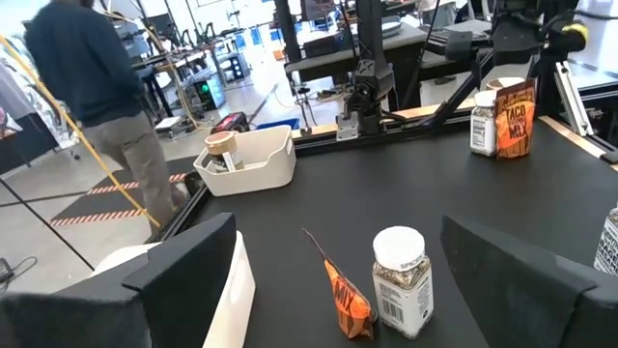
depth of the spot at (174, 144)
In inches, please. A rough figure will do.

148 in

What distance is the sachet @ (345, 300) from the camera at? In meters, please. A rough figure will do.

0.31 m

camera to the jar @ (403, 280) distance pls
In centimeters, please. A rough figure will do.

27 cm

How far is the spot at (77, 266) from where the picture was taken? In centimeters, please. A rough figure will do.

205 cm

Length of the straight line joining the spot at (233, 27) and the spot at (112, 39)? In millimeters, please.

3655 mm

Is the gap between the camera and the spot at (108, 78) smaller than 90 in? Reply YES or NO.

YES

